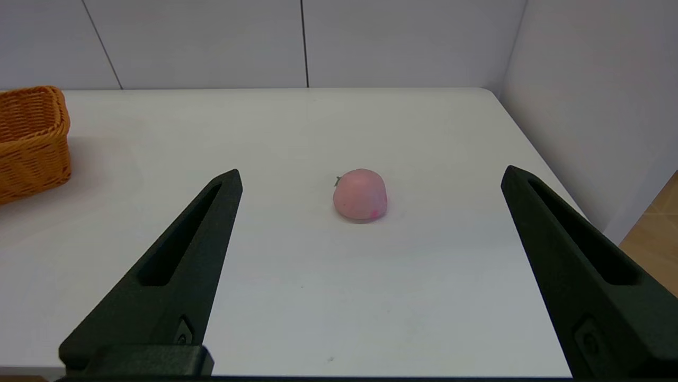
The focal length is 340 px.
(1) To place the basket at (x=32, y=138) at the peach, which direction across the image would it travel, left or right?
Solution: right
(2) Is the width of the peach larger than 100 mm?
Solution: Nope.
